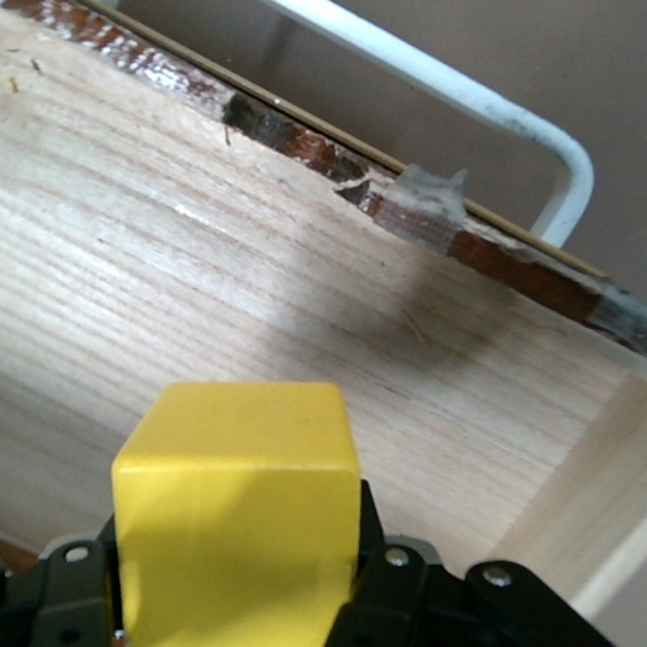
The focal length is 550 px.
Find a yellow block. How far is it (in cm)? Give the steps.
Position in the image: (236, 477)
Opposite edges: (115, 515), (358, 515)
Size in the image = 358 - 115 = 243 px
Actual size ≈ 4.9 cm
Distance from the camera = focal length × actual size / size in the image = 550 × 4.9 / 243 = 11.1 cm
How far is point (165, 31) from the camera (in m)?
0.298
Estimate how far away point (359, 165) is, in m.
0.145
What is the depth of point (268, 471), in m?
0.107
